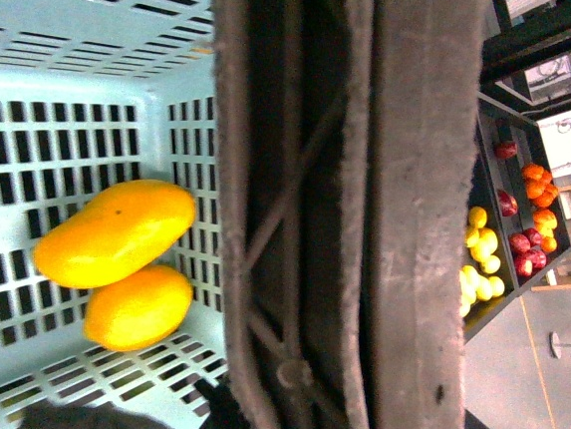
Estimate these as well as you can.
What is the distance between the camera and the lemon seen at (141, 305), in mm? The depth is 285mm.
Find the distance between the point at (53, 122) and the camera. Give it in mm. About 278mm from the camera.
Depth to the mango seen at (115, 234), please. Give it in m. Depth: 0.260m.
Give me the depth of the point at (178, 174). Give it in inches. 12.6in.
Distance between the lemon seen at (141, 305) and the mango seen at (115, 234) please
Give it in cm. Roughly 5.9cm.
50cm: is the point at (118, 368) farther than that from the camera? no
